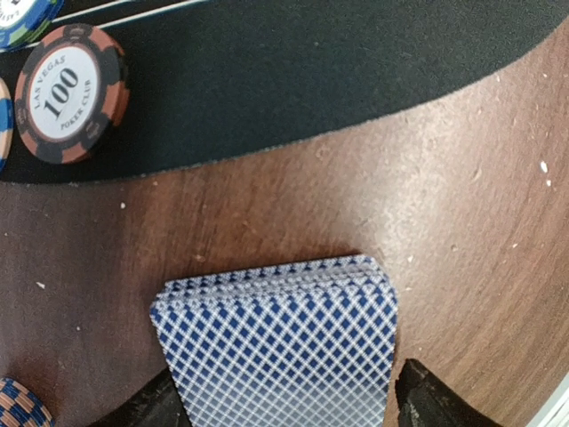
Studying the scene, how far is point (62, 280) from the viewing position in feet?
0.27

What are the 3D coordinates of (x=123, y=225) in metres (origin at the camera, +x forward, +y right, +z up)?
(0.079, -0.050, -0.001)

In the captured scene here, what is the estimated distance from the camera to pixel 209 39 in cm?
6.6

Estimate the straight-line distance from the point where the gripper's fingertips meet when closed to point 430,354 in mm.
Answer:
53

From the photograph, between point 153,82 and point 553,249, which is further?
point 553,249

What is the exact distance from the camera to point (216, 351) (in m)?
0.07

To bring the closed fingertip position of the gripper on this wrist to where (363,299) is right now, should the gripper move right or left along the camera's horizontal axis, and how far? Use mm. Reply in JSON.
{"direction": "right", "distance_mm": 17}

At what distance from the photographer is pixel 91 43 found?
0.186 ft

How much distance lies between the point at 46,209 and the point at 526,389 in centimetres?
24.2

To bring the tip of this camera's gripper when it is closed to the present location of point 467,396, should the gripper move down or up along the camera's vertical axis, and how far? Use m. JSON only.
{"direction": "down", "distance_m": 0.031}

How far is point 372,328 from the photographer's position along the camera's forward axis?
2.93 inches

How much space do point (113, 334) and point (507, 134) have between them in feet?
0.50

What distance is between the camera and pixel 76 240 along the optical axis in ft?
0.26

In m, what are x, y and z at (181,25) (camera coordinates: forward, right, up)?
(0.064, -0.029, 0.052)

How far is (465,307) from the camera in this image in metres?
0.10

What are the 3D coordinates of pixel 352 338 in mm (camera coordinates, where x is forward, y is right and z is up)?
(75, 16, -31)

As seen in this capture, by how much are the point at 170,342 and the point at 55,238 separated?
2.12 inches

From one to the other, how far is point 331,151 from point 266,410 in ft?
0.26

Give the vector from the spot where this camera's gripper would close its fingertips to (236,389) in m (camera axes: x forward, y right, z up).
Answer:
(-0.016, -0.017, 0.005)

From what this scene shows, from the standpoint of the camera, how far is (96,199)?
7.7 centimetres

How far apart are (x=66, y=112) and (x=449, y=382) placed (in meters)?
0.17

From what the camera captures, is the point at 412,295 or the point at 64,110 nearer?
the point at 64,110

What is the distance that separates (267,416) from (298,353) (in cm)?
2.8

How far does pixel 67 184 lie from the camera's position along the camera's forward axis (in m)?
0.07

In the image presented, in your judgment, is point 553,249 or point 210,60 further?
point 553,249
